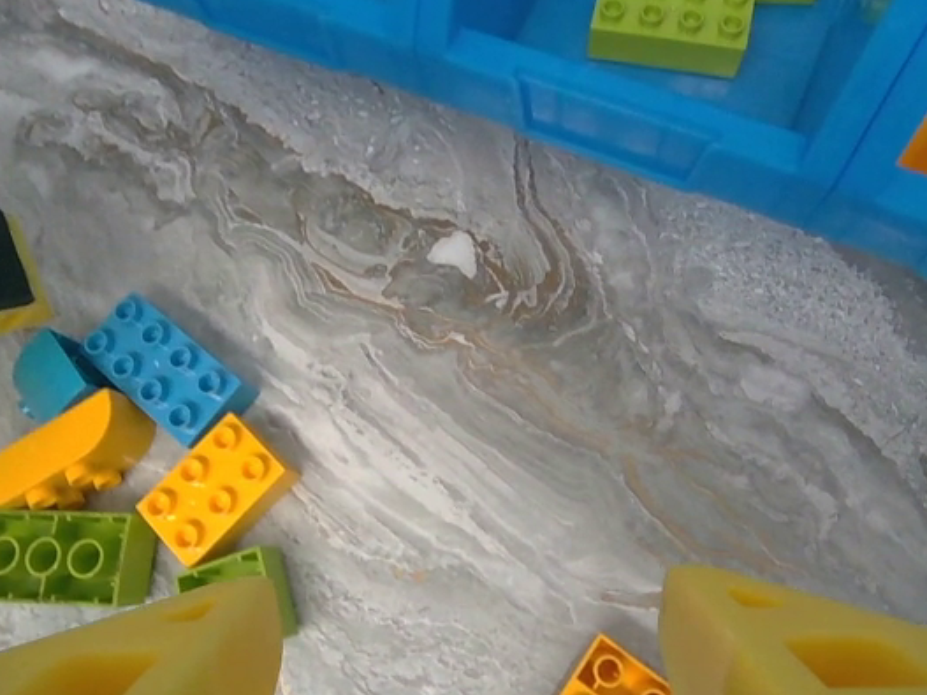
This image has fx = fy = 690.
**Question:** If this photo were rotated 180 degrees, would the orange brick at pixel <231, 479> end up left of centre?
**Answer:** No

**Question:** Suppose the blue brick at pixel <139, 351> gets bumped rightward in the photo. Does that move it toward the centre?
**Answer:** Yes

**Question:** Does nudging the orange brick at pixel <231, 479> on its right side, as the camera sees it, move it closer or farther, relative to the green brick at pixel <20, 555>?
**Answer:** Closer

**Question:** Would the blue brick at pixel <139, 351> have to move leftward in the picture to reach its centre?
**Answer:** No

